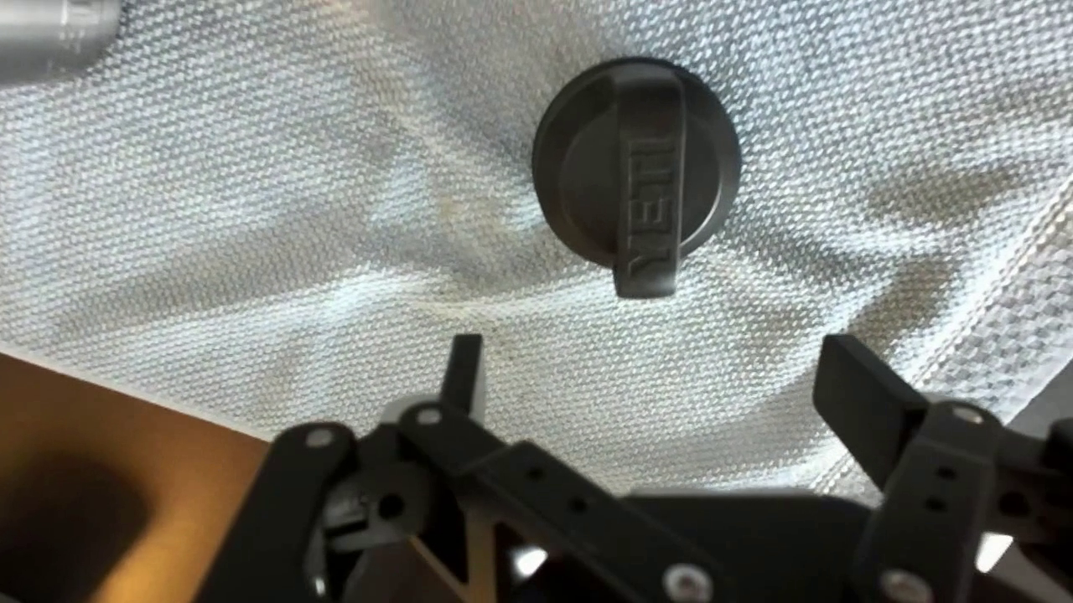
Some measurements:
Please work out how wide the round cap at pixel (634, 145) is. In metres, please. 0.075 m
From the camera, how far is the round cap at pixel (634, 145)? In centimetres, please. 18.1 cm
